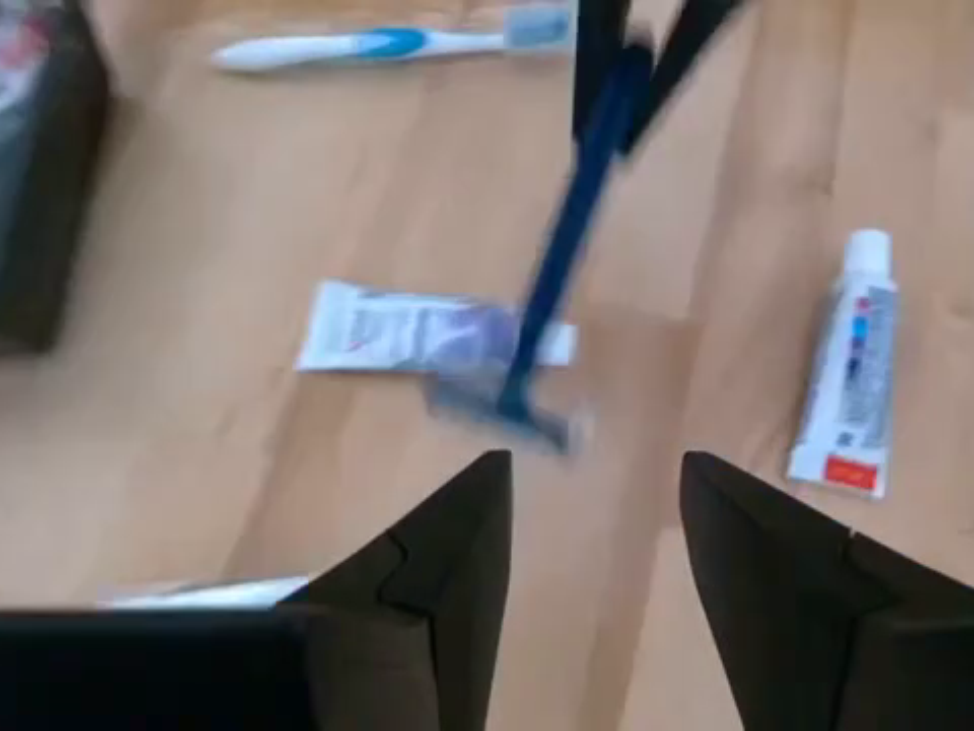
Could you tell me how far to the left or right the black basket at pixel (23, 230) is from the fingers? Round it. For the fingers to line up with the black basket at pixel (23, 230), the hand should shift 7in to the left.
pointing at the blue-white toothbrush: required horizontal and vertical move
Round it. You point straight at the blue-white toothbrush after moving 5in to the left and 3in up.
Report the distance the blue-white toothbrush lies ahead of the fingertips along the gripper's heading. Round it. Along where the gripper points, the separation between its tips and the blue-white toothbrush is 8in.
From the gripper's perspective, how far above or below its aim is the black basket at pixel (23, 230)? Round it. The vertical component of the black basket at pixel (23, 230)'s offset from the gripper axis, in the wrist image, is 1in up.
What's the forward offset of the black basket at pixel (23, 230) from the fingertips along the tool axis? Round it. The along-axis distance from the fingertips to the black basket at pixel (23, 230) works out to 5in.
